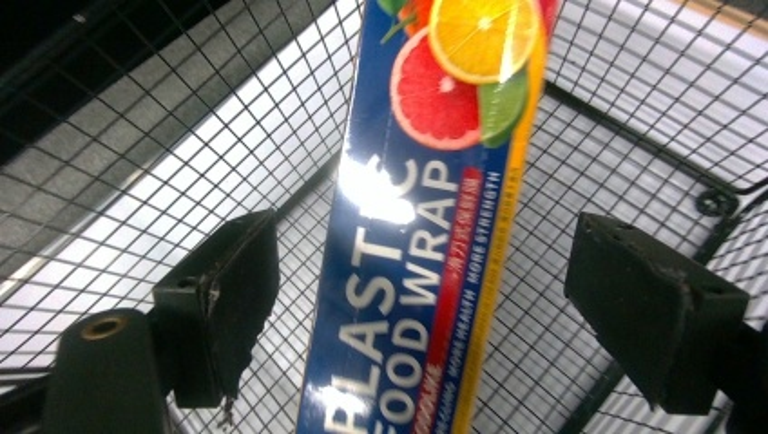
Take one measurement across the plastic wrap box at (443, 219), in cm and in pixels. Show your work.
Physical span ≈ 4.9 cm
Opposite edges: (334, 201), (509, 230)
Span in the image = √((509 - 334)² + (230 - 201)²) = 177 px
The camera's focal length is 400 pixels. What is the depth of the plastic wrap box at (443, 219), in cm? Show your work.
Depth = focal length × physical span / span in the image = 400 × 4.9 / 177 = 11.1 cm
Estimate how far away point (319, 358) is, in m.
0.12
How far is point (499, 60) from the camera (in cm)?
10.4
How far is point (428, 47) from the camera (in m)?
0.10
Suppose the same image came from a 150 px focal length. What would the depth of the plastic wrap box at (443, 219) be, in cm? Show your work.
Depth = focal length × physical span / span in the image = 150 × 4.9 / 177 = 4.2 cm
